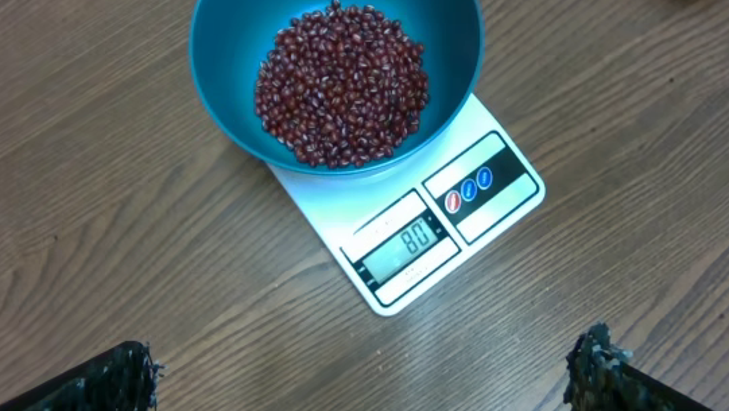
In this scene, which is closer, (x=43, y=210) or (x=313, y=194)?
(x=313, y=194)

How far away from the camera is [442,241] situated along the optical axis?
0.306 metres

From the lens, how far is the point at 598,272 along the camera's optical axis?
314 mm

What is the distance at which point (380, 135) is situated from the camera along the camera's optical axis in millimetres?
288

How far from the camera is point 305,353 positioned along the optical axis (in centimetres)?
30.8

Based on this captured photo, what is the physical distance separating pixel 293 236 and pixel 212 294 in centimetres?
7.2

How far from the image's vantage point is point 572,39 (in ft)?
1.165

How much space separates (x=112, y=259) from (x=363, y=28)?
9.88 inches

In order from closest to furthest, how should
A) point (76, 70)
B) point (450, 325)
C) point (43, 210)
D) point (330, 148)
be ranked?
point (330, 148) < point (450, 325) < point (43, 210) < point (76, 70)

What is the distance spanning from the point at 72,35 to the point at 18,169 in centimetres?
12.2

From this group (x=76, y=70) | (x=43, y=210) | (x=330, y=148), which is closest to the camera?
(x=330, y=148)

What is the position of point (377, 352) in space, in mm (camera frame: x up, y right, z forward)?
(-104, 10, 307)

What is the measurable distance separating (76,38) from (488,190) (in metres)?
0.365

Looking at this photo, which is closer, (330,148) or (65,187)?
(330,148)

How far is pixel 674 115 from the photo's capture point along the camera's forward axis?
0.338m

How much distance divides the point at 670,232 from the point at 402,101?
0.724 ft

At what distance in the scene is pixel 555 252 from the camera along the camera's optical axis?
0.318 meters

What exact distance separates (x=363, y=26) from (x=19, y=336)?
0.336 metres

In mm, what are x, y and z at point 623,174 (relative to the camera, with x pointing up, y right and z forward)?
(23, 196, 329)

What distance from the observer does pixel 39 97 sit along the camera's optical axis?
36.2cm

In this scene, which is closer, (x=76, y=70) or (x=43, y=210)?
(x=43, y=210)

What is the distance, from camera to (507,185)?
0.313m

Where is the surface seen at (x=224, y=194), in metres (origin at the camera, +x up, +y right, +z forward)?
(0.008, -0.108, 0.337)
